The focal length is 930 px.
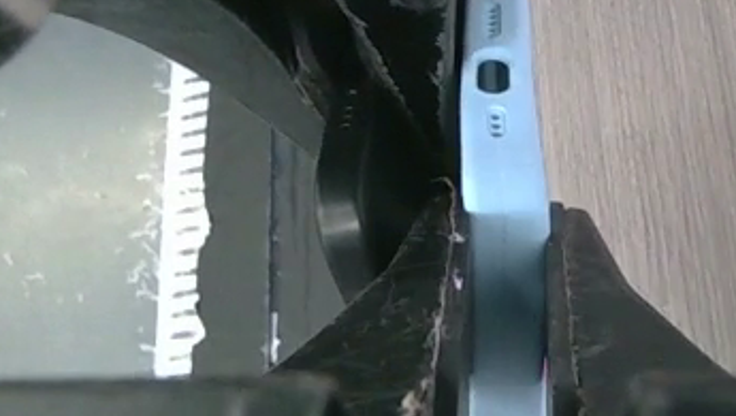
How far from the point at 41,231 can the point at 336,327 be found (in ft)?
1.646

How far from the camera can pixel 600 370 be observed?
0.262 ft

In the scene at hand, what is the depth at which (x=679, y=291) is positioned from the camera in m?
0.397

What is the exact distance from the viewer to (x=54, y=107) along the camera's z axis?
585 millimetres

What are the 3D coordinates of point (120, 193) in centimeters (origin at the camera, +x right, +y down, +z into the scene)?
(-13.4, -1.0, 54.7)

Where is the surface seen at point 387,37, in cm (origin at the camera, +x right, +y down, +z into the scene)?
(0.3, -2.6, 13.8)

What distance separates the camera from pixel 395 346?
8.9cm

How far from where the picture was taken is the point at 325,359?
8.7 cm

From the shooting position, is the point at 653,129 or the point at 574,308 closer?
the point at 574,308

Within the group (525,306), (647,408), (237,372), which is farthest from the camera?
(237,372)

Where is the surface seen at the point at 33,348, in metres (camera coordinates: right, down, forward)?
(-0.177, 0.074, 0.546)

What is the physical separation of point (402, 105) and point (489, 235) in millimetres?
32

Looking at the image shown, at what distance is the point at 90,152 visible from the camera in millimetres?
564

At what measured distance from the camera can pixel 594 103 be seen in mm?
435

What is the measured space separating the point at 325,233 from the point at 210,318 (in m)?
0.372

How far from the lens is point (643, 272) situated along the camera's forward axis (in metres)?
0.407

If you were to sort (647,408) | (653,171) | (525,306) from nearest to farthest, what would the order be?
(647,408), (525,306), (653,171)

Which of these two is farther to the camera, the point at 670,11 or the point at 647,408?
the point at 670,11

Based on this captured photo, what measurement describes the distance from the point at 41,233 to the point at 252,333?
0.509 ft

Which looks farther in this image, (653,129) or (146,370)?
(146,370)

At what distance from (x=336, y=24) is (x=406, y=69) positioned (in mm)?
14

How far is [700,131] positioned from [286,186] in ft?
0.707

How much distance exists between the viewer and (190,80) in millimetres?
545
